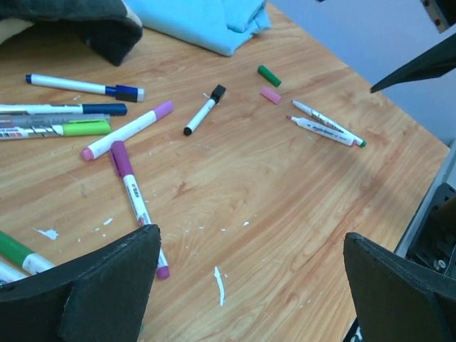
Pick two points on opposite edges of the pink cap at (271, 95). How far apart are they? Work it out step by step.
True size: about 2.9 cm
Opposite edges: (262, 89), (279, 100)
Size in pixels = sqrt((279 - 262)^2 + (100 - 89)^2) = 20 px
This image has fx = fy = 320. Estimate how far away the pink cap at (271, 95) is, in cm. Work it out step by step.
Distance from the camera = focal length * true size / size in pixels = 320 * 2.9 / 20 = 46.4 cm
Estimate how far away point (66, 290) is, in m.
0.077
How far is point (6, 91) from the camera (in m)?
0.297
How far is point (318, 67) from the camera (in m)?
0.593
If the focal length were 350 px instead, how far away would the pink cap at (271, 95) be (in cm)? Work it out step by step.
Distance from the camera = focal length * true size / size in pixels = 350 * 2.9 / 20 = 50.8 cm
